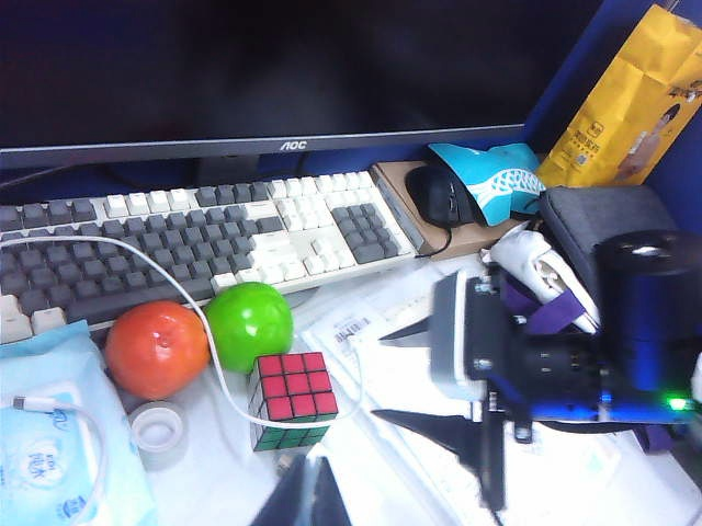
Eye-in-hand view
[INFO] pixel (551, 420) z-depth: 13in
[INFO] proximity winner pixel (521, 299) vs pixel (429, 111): pixel (429, 111)
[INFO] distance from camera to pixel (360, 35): 15in
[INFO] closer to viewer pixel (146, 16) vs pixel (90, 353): pixel (146, 16)
